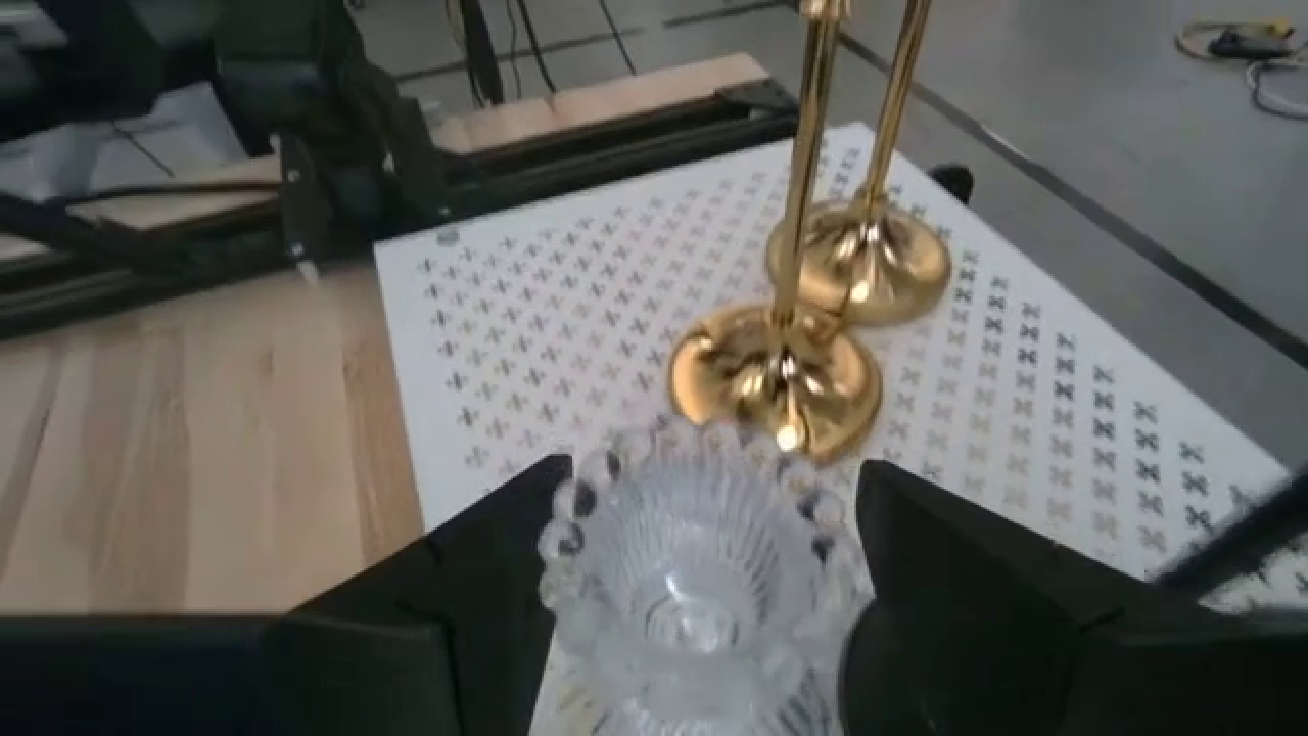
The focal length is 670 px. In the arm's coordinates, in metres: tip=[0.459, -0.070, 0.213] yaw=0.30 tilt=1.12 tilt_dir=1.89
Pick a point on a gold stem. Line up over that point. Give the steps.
Gold stem: at (879, 191)
Spot straight below the gripper: (715, 643)
Gap right in the image ≈ 0.065 m
Gap up in the image ≈ 0.142 m
Image right, in the arm's axes = (cos(yaw), sin(yaw)) = (cos(0.30), sin(0.30)) = (0.955, 0.296)
Image up, in the arm's axes = (-sin(yaw), cos(yaw)) = (-0.296, 0.955)
Move = gap right · image right + gap up · image up = 0.065 · (0.955, 0.296) + 0.142 · (-0.296, 0.955) = (0.020, 0.155) m
Target = tip + move = (0.459, -0.070) + (0.020, 0.155) = (0.479, 0.085) m
Distance to move = √(0.020² + 0.155²) = 0.156 m
Lined up to begin with (within 0.02 m)? 0.156 ≥ 0.02, so no
